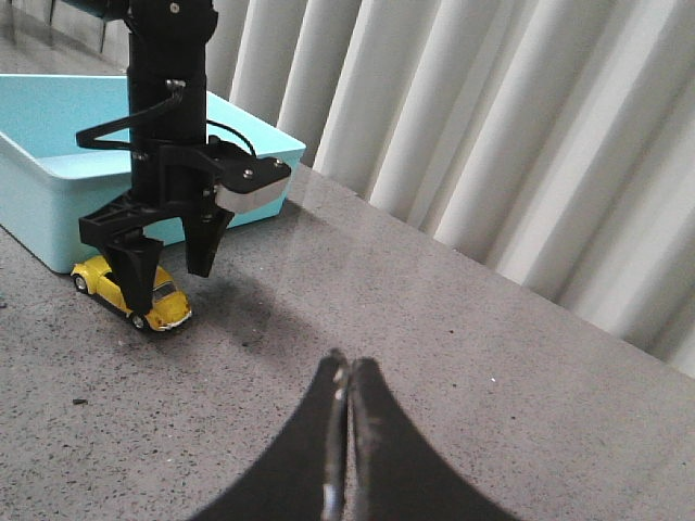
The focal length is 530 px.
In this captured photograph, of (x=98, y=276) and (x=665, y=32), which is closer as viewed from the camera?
(x=98, y=276)

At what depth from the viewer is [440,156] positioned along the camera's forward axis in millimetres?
789

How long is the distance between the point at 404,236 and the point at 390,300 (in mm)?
186

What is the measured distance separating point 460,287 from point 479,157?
0.18 meters

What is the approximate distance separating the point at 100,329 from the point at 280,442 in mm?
409

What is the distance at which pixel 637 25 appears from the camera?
1.956 feet

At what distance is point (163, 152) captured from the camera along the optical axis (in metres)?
0.38

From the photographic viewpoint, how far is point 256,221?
67.7 centimetres

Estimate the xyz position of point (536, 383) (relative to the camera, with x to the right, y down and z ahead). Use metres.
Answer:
(0.192, 0.139, 0.554)

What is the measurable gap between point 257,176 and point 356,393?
12.62 inches

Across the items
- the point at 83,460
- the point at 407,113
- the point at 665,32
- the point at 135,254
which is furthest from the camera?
the point at 407,113

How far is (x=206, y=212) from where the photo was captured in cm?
44.4

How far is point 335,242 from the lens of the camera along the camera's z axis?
27.32 inches

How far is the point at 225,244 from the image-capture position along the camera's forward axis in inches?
23.96

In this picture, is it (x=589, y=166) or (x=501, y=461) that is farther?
(x=589, y=166)

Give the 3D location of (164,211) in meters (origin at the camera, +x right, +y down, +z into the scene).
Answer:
(-0.142, -0.029, 0.404)

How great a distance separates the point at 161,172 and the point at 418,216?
509 mm

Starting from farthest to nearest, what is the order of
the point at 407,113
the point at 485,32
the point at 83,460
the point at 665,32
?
the point at 407,113
the point at 485,32
the point at 665,32
the point at 83,460

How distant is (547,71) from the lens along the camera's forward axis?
2.148ft

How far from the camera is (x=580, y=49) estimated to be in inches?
25.47

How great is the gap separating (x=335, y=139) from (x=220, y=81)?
288 millimetres

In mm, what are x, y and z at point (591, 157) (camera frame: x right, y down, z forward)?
(291, -111, 651)

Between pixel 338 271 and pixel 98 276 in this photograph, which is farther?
pixel 338 271
